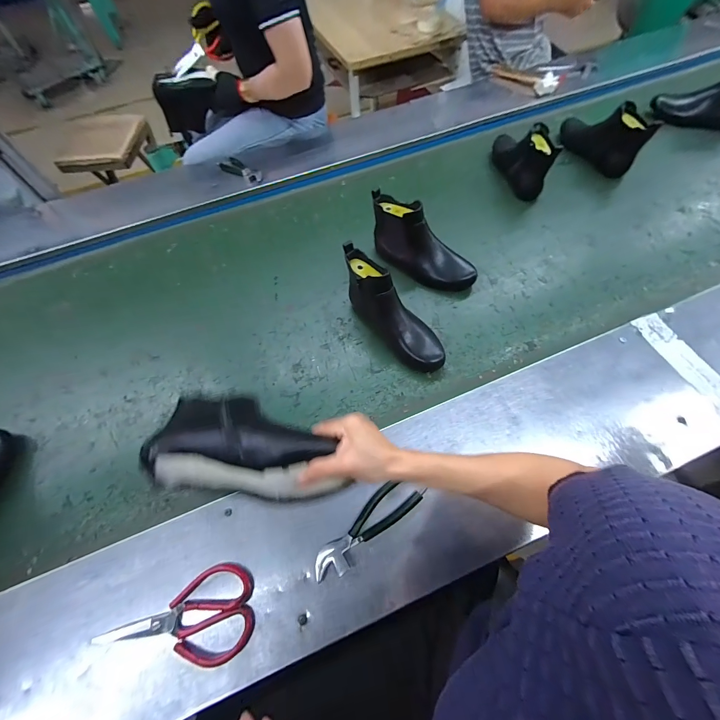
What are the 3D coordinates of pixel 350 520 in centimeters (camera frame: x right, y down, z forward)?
(-1.4, 23.3, 45.4)

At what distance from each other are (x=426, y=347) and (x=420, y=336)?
2.5 cm

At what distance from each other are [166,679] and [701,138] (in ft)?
5.755

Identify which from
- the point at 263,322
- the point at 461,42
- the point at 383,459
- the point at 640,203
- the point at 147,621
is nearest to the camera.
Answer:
the point at 383,459

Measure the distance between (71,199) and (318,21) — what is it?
1.458m

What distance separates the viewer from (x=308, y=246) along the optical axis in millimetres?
789

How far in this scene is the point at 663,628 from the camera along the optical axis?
11.7cm

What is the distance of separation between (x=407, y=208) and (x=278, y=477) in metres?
0.580

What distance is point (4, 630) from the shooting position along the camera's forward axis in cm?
43.1

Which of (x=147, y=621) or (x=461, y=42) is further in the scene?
(x=461, y=42)

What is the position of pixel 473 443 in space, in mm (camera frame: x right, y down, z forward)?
(184, 135, 505)

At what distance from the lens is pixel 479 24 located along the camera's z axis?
1100 mm

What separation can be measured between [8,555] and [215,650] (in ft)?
1.266

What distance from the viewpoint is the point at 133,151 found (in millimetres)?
1320

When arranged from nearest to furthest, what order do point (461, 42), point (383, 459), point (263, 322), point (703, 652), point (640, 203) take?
point (703, 652) < point (383, 459) < point (263, 322) < point (640, 203) < point (461, 42)

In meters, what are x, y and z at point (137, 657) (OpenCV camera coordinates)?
(-0.288, 0.386, 0.403)

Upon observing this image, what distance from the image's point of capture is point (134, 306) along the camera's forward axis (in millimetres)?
736

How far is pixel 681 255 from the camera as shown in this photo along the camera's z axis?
27.43 inches

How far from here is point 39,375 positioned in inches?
25.91

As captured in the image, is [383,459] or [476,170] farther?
[476,170]

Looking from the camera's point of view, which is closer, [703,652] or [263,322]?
[703,652]

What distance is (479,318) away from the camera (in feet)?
2.158

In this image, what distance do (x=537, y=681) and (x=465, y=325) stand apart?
560mm
